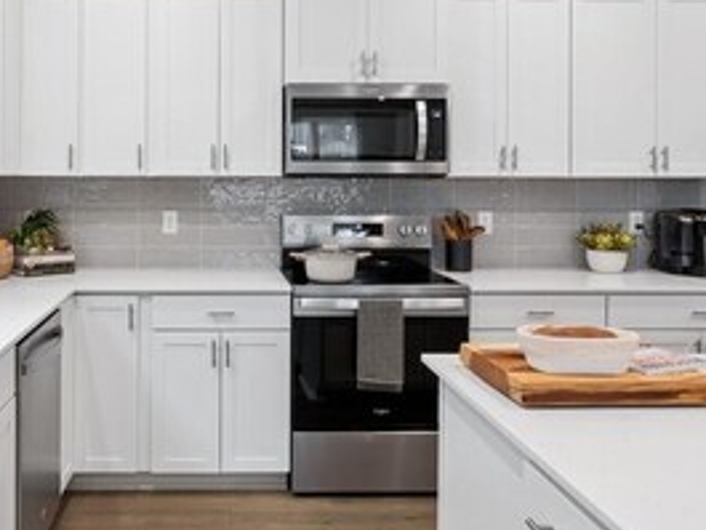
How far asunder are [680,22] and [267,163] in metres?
2.03

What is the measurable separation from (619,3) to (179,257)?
94.8 inches

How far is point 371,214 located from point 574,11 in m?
1.34

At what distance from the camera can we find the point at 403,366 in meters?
3.59

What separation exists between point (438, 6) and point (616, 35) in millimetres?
876

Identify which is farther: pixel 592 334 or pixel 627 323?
pixel 627 323

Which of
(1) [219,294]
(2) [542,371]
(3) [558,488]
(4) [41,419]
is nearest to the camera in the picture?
(3) [558,488]

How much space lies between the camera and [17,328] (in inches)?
94.2

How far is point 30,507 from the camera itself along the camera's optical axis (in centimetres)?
262

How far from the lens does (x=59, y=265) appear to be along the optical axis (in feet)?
11.9

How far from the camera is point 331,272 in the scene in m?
3.63

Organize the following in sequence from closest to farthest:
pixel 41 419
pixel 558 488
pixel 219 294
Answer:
1. pixel 558 488
2. pixel 41 419
3. pixel 219 294

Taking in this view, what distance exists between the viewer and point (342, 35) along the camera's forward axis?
11.9 ft

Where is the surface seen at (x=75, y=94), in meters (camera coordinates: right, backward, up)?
(-1.27, -3.56, 0.78)

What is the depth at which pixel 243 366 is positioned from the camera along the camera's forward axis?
3.51m

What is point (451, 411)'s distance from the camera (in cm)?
206

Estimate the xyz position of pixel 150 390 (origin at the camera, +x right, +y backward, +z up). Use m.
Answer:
(-0.87, -3.46, -0.53)

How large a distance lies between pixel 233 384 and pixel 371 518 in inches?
30.1

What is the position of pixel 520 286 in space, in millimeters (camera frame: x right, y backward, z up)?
(698, -3708, -75)

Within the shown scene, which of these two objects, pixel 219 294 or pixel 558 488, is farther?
pixel 219 294

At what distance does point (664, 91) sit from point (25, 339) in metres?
3.07

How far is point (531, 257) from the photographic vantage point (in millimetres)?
4336

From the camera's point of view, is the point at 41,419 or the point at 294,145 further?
the point at 294,145
